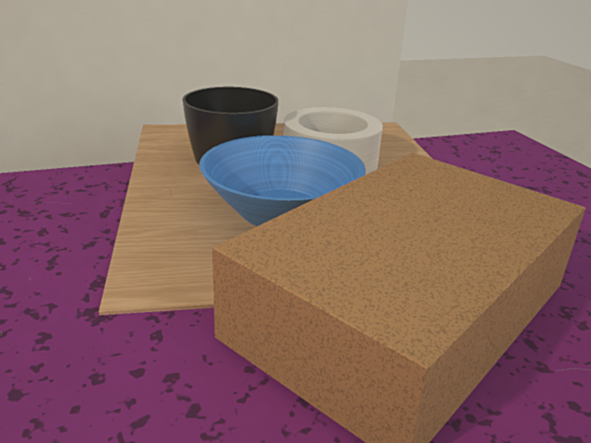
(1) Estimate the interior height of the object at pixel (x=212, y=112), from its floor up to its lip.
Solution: 0.061 m
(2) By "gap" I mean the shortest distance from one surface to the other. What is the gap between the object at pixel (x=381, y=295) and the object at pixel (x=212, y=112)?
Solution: 0.166 m
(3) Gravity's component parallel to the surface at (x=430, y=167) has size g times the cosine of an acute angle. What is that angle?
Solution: 90°
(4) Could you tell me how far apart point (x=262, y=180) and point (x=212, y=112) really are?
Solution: 0.084 m
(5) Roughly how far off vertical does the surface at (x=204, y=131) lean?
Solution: 7°
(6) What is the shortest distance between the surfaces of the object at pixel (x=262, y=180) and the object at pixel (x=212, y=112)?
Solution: 0.015 m
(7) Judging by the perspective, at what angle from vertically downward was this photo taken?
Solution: 62°
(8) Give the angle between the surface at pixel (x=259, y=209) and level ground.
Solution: 53°
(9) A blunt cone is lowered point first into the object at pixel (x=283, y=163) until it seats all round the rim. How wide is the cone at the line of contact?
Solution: 0.139 m
